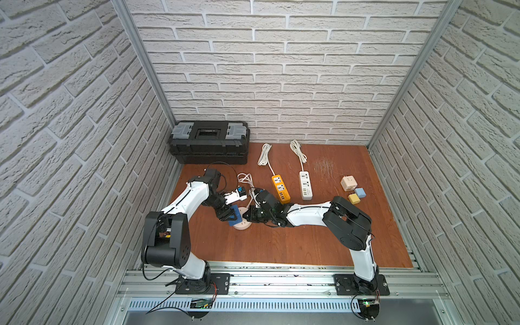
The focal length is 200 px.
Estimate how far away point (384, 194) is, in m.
1.031
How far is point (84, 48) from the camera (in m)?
0.580
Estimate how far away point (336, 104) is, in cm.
105.7
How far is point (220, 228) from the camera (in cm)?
89.4
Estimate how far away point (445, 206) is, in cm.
74.1
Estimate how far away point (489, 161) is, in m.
0.592
